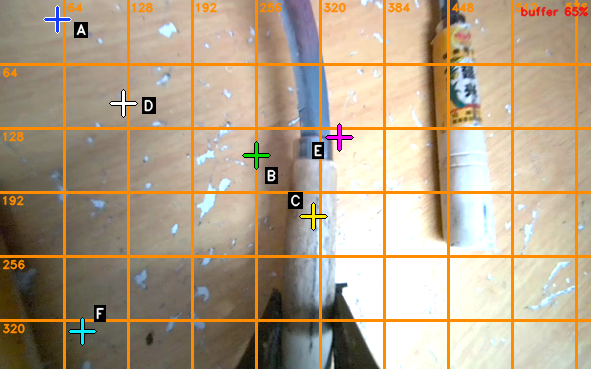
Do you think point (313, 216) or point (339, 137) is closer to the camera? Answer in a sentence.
Point (313, 216) is closer.
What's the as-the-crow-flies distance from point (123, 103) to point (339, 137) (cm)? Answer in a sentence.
I'd say 10.7 cm.
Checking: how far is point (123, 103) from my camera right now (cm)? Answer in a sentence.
The camera is 9.4 cm from point (123, 103).
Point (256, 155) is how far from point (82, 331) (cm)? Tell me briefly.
Roughly 9.9 cm in a straight line.
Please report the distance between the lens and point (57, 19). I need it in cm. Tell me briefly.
Close to 9.0 cm.
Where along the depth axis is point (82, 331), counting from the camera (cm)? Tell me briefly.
8.4 cm from the camera.
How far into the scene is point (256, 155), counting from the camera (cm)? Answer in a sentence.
It's 10.7 cm away.
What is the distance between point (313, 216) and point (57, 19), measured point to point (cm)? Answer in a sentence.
It comes to 13.7 cm.
